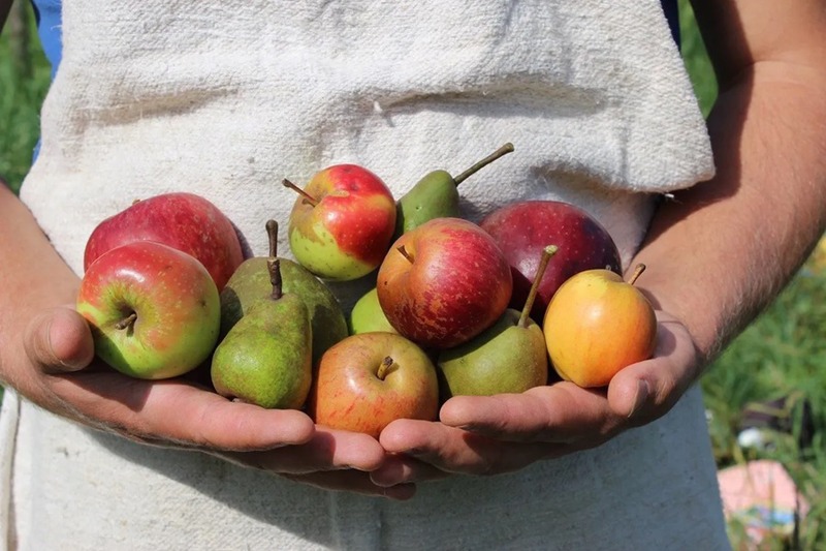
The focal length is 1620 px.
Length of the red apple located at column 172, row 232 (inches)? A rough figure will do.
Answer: close to 3 inches
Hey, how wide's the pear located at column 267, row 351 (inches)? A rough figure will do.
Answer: Close to 2 inches.
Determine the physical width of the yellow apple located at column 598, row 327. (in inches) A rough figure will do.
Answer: Something like 2 inches.
